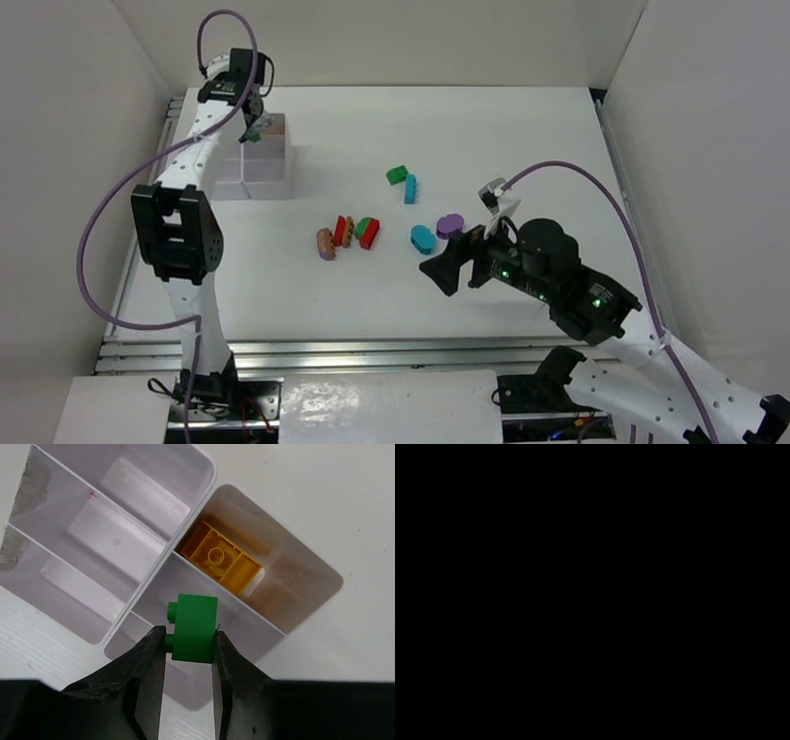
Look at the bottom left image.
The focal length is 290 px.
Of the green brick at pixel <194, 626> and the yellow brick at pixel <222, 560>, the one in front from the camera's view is the green brick.
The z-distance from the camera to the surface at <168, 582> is 11.2 inches.
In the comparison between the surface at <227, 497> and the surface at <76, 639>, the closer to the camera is the surface at <227, 497>.
